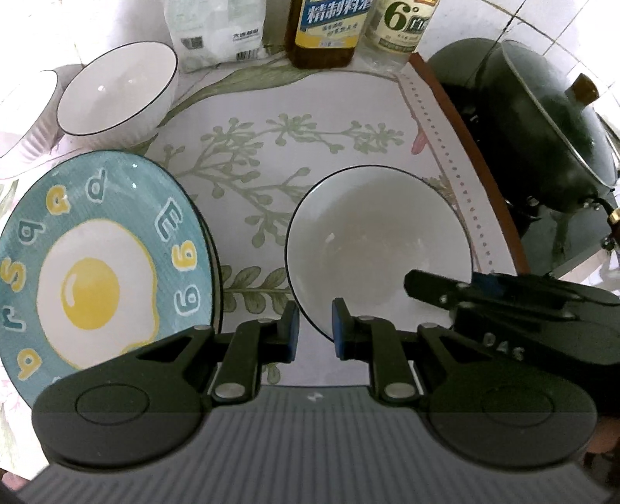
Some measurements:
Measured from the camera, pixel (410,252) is 196 mm away.
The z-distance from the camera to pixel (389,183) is 187 mm.
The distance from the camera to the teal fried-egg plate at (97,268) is 169 mm.
